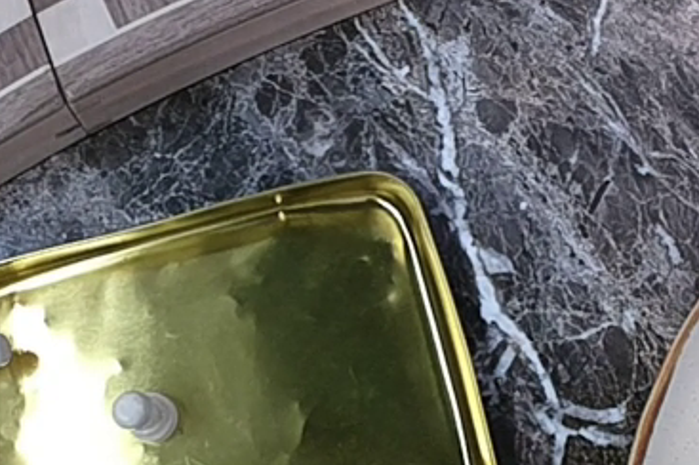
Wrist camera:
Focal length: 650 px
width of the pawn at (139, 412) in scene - 0.021 metres
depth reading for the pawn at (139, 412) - 0.193 metres
